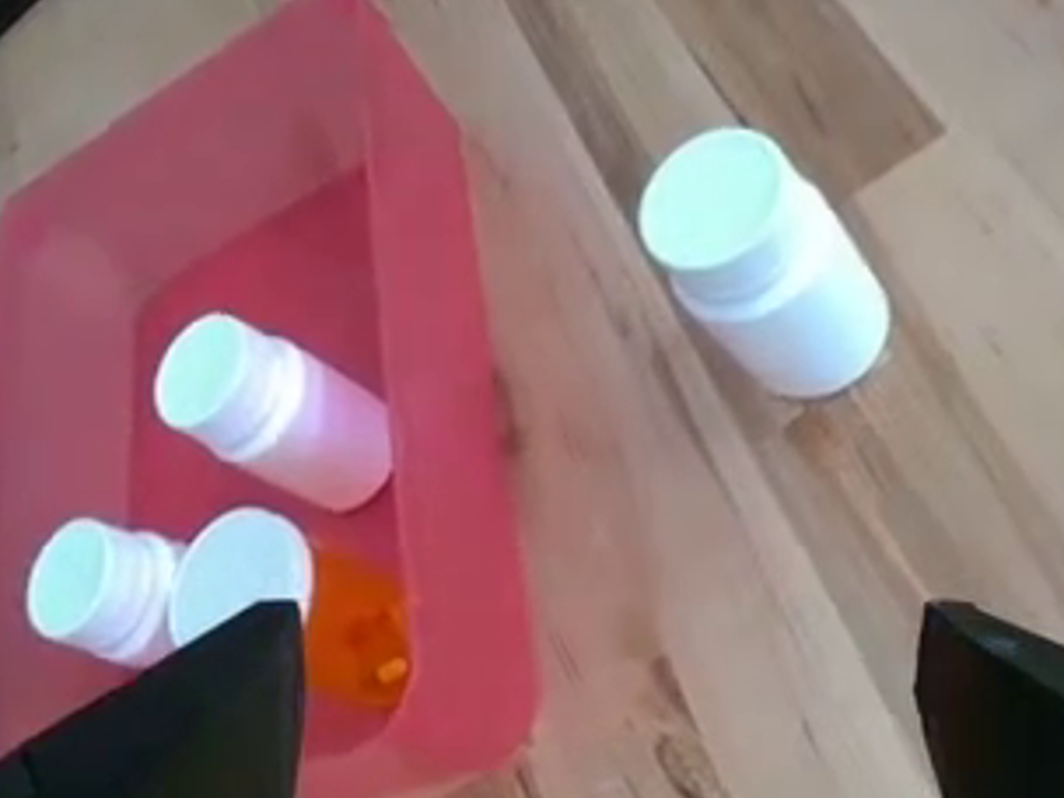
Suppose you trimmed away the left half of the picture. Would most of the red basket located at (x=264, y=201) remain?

no

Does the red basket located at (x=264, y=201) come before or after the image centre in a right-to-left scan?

after

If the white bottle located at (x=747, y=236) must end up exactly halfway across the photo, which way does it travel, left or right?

left

